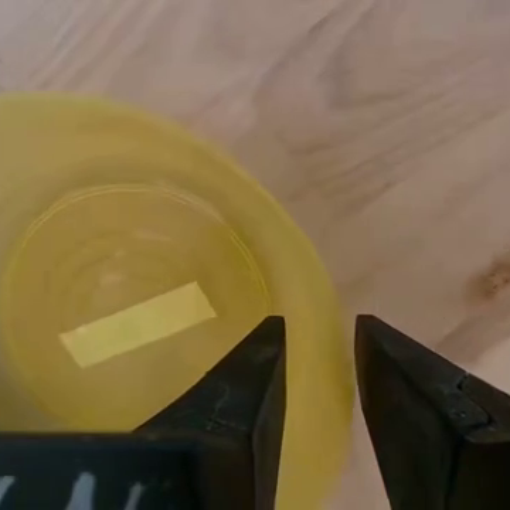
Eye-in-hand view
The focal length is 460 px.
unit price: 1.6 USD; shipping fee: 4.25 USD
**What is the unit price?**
1.6 USD

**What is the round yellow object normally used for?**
It is normally used for holding or serving food.

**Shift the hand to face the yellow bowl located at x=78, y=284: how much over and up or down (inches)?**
I'd say 2.8 inches to the left and 0.0 inches up.

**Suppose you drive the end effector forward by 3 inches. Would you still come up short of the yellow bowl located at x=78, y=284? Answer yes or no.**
No.

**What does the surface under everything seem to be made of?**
Wood, or something wood-look

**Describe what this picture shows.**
A dark gripper is positioned over the edge of a round yellow bowl that sits on a light wood-grain surface.

